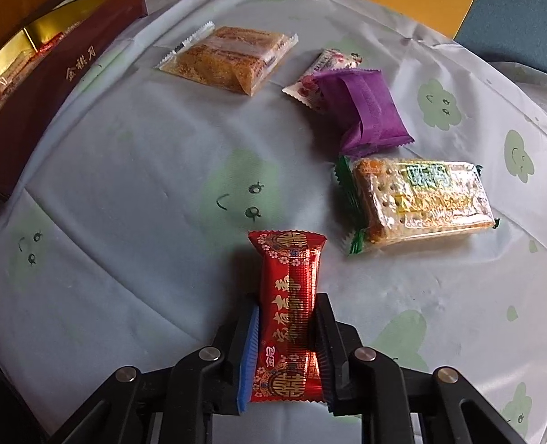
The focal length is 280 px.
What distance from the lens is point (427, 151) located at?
17.2 centimetres

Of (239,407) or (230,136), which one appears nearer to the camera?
(239,407)

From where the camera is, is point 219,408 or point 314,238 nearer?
point 219,408

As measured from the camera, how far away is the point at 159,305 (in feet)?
0.41

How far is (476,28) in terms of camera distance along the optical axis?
472 mm

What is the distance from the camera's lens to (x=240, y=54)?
0.541 feet

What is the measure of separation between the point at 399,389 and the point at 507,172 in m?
0.22

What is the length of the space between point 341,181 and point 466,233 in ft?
0.30

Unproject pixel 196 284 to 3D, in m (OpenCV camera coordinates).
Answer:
(-0.038, 0.031, 0.131)

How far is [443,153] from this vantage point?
0.566 feet

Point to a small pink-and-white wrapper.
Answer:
(327, 64)

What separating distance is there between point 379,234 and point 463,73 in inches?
9.45

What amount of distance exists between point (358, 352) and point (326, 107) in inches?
5.98

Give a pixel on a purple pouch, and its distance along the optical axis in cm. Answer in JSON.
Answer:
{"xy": [367, 112], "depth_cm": 14.7}

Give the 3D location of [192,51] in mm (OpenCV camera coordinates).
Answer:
(-61, -126, 170)

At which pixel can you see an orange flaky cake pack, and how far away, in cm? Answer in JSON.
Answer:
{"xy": [227, 60], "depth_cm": 16.3}

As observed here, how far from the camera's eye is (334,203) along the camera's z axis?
0.498ft

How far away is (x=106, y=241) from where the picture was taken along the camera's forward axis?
0.446 feet

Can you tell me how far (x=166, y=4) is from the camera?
0.797 ft

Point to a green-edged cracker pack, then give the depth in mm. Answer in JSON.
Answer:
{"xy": [421, 202], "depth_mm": 136}

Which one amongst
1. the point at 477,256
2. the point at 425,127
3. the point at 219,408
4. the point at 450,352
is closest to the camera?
the point at 219,408
